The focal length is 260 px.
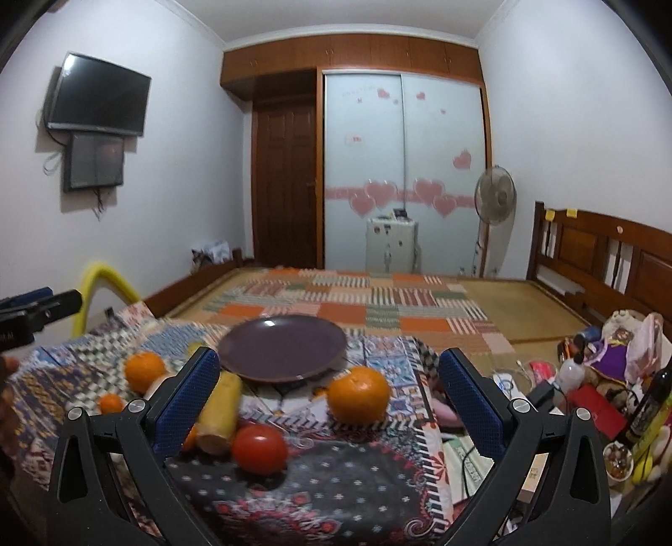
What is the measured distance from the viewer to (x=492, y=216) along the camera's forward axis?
5.058 ft

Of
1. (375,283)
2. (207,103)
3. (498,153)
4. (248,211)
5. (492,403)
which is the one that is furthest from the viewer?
(248,211)

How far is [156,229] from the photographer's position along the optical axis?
4.900 ft

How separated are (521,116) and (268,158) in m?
2.57

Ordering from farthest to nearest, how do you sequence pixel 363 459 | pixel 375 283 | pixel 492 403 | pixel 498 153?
pixel 498 153 > pixel 375 283 > pixel 363 459 > pixel 492 403

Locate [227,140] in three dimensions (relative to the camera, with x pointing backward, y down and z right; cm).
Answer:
(-231.5, -145.1, -105.7)

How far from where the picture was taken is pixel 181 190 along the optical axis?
67.84 inches

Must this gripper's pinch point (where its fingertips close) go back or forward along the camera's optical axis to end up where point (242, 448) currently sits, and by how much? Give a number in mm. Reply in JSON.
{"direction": "forward", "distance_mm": 42}

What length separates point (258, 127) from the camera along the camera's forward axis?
2.60 meters

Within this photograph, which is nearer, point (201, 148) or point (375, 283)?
point (375, 283)

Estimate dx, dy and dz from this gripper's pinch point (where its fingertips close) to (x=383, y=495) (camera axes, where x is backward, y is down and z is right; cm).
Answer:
(-3.1, 14.8, 4.6)

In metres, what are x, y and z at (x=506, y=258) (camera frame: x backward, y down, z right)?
(-1.705, -0.158, 1.413)

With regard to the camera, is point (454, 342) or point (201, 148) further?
point (201, 148)

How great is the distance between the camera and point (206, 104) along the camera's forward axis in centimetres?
179.7

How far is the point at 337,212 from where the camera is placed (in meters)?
2.21

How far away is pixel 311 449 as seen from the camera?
215mm

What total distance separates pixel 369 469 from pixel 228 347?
0.27 metres

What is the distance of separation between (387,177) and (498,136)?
43.20 inches

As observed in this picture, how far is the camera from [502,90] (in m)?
1.33

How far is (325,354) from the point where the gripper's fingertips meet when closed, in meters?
0.24

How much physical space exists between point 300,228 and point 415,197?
133.7 cm

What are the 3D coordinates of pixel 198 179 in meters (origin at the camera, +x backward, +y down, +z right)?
(-1.936, -0.856, -1.128)

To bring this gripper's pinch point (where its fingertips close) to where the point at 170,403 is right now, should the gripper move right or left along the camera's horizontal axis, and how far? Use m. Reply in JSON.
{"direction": "left", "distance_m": 0.054}

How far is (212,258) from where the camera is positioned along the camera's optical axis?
76.24 inches

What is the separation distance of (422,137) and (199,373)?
7.717 feet

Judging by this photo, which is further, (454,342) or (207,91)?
(207,91)

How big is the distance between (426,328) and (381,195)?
5.080ft
